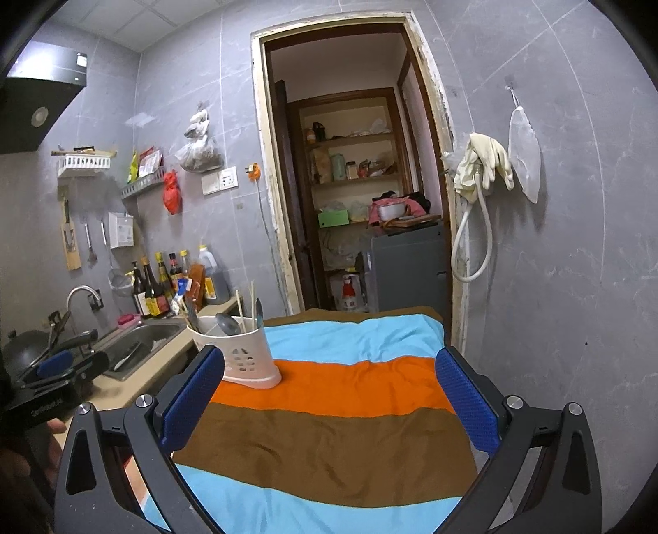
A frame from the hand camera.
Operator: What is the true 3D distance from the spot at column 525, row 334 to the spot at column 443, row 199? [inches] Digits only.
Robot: 26.0
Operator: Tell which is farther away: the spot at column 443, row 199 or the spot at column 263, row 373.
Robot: spot at column 443, row 199
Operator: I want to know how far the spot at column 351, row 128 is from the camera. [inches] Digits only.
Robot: 81.3
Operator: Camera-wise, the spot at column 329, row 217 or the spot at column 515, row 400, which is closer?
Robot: spot at column 515, row 400
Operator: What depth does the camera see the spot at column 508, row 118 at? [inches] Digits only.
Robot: 20.5
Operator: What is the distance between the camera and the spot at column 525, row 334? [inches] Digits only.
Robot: 24.9
